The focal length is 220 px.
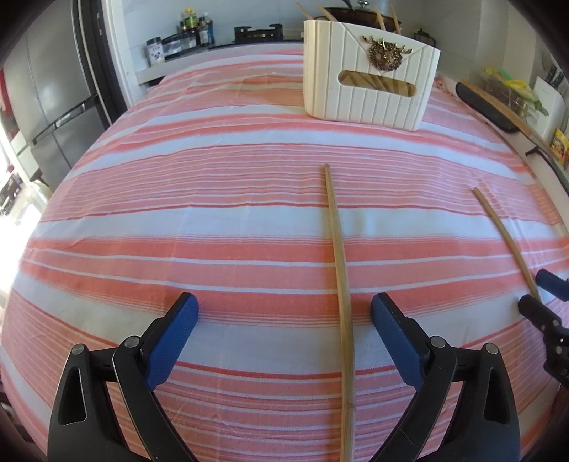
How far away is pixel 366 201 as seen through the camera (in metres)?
0.153

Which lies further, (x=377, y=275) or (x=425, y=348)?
(x=377, y=275)

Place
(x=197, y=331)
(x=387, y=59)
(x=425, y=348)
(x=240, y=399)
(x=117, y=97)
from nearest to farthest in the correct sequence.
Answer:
(x=425, y=348) < (x=240, y=399) < (x=197, y=331) < (x=387, y=59) < (x=117, y=97)

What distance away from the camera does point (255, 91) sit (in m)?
0.295

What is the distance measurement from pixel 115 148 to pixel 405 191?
1.163 ft

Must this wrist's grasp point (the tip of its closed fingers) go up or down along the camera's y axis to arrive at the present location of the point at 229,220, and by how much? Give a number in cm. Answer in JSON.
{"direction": "up", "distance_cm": 4.5}

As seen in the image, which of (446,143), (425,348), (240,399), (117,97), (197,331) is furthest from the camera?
(117,97)

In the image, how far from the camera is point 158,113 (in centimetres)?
27.9

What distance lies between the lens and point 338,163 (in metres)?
0.180

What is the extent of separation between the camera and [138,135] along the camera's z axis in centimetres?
23.6

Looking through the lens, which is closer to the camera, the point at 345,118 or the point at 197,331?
the point at 197,331

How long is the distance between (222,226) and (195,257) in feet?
0.093

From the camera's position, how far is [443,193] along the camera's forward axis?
0.160 metres

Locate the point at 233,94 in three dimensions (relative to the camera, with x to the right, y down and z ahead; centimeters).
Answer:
(-7.8, -22.3, 29.0)

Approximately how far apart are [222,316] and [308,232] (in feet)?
0.238

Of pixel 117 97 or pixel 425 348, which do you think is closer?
pixel 425 348

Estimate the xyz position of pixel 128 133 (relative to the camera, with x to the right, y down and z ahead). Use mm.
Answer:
(-236, -156, 248)

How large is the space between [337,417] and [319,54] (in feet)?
0.951

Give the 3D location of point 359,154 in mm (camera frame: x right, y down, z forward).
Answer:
(72, -76, 189)

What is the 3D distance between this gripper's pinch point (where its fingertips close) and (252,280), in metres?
0.022

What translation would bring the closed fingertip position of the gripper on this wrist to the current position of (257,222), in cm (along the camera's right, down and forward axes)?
(-1.6, -4.3, 1.3)

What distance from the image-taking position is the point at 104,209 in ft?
0.519

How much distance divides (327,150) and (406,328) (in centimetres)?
16.7

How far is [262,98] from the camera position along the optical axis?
27.3cm

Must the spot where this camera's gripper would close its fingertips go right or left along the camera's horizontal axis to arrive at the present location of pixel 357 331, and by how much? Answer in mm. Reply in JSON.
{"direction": "right", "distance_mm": 39}

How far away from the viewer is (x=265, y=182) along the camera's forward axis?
16.6 cm

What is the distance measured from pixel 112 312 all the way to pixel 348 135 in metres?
0.260
